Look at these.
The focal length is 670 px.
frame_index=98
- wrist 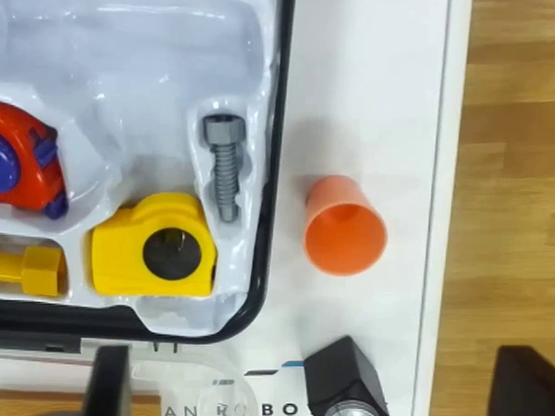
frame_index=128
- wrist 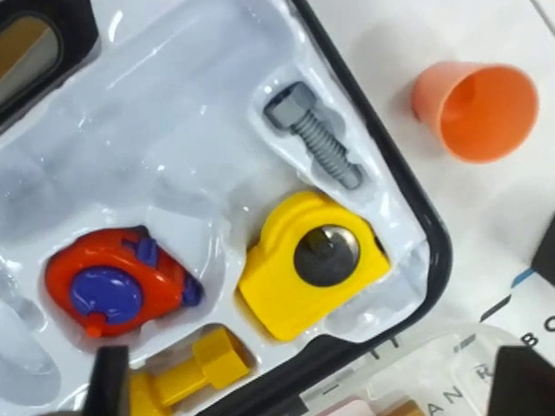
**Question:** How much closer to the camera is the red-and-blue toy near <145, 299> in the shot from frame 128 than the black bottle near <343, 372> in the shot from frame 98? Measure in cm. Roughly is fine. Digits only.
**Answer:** 8

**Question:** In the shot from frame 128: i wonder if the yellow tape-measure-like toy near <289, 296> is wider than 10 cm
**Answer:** No

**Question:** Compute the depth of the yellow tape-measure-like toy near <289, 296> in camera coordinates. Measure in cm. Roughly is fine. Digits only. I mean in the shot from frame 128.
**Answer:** 30

